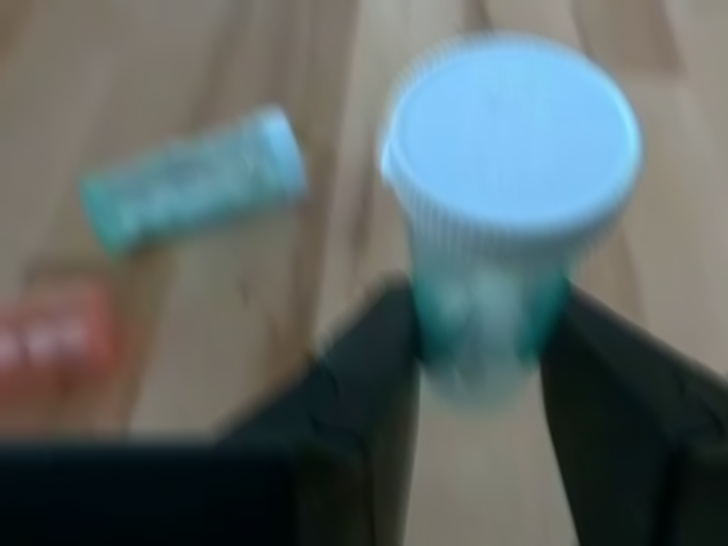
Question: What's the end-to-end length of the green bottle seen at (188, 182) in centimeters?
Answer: close to 6cm

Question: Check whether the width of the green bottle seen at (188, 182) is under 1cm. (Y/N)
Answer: N

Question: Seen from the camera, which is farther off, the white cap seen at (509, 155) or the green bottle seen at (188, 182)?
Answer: It's the green bottle.

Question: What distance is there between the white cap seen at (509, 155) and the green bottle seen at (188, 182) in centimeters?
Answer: 15cm or so.

